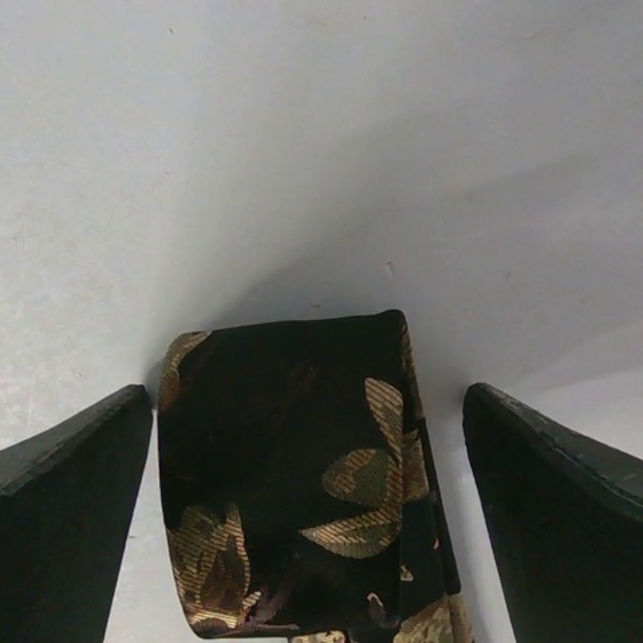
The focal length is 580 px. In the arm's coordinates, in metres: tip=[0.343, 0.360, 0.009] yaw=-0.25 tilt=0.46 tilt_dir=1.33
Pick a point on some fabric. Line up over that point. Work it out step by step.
Fabric: at (311, 543)
Going straight down, the gripper lands at: (303, 391)
Error right in the picture ≈ 0.001 m
Error up in the picture ≈ -0.002 m
Picture right, in the arm's axes = (cos(yaw), sin(yaw)) = (cos(-0.25), sin(-0.25)) = (0.969, -0.247)
Picture up, in the arm's axes = (-sin(yaw), cos(yaw)) = (0.247, 0.969)
Move = error right × picture right + error up × picture up = 0.001 × (0.969, -0.247) + (-0.002) × (0.247, 0.969) = (0.000, -0.002) m
Target = tip + move = (0.343, 0.360) + (0.000, -0.002) = (0.343, 0.358) m
Length of the move = √(0.000² + (-0.002)²) = 0.002 m
Lined up before the move (within 0.02 m)? 0.002 < 0.02, so yes
